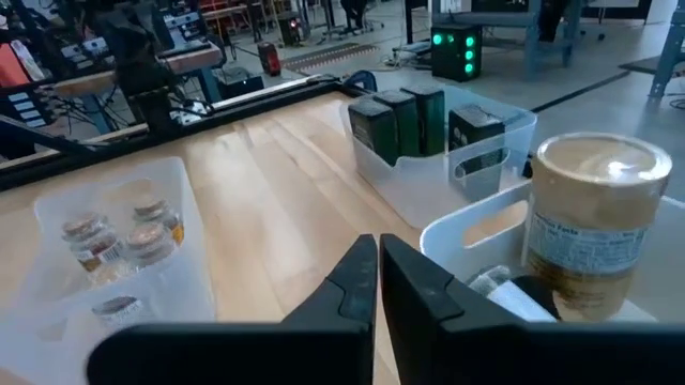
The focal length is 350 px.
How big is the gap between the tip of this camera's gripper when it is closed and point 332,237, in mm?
236

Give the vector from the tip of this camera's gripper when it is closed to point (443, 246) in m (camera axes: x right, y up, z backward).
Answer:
(0.049, -0.013, -0.098)

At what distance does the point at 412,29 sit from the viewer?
4.694m

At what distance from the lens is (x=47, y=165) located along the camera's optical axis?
61.4cm

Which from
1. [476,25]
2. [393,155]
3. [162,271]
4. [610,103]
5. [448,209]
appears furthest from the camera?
[476,25]

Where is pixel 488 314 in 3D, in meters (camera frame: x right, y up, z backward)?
(0.025, -0.021, -0.060)

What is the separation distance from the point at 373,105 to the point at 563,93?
113.72 inches

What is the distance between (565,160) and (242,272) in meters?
0.268

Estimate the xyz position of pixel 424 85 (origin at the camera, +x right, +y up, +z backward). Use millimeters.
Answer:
(100, 132, -427)

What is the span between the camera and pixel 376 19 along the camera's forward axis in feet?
18.412

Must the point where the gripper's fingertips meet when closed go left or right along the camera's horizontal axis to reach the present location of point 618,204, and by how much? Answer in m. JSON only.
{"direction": "right", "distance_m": 0.122}

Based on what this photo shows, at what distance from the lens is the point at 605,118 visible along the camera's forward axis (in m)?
2.222

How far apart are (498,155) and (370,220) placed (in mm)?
135

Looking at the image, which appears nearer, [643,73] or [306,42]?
[643,73]

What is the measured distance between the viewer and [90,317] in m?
0.218

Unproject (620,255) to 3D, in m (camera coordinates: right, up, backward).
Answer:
(0.146, -0.033, -0.181)

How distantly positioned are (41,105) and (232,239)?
6.185 feet

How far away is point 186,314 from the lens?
25.4cm

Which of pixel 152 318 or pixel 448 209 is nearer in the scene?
pixel 152 318

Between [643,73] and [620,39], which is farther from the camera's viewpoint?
[620,39]

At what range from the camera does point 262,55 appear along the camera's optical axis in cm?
444.2

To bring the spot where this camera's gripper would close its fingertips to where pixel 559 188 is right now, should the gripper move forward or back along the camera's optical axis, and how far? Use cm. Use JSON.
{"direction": "forward", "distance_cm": 7.0}

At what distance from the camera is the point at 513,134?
0.297 meters

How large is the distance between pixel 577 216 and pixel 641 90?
3177 mm

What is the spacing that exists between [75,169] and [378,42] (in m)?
4.800

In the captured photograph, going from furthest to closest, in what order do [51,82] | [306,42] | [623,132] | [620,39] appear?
[306,42] > [620,39] > [623,132] > [51,82]

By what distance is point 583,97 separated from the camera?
2.547 meters
